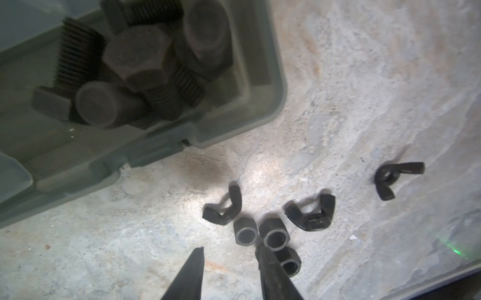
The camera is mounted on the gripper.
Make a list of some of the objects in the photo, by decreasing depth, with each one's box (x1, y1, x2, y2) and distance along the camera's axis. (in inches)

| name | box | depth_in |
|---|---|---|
| metal hex nut | [275, 247, 301, 277] | 5.4 |
| metal hex nut | [259, 218, 290, 252] | 5.2 |
| metal hex nut | [233, 217, 258, 246] | 5.1 |
| dark metal bolt | [54, 18, 105, 94] | 2.9 |

